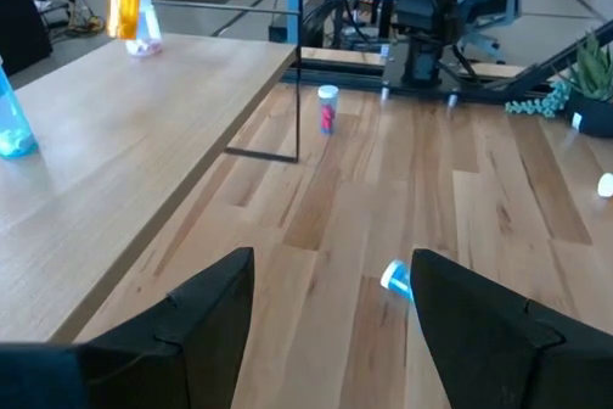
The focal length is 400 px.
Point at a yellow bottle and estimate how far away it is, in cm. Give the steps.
Position in the image: (122, 29)
Edge pixels: (107, 4), (138, 8)
Size in pixels = sqrt((138 - 107)^2 + (8 - 4)^2) = 31 px
Real size: about 2.3 cm
Depth = focal length * real size / size in pixels = 400 * 2.3 / 31 = 29.7 cm
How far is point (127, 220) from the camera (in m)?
0.201
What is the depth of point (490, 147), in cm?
53.4
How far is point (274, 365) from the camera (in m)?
0.293
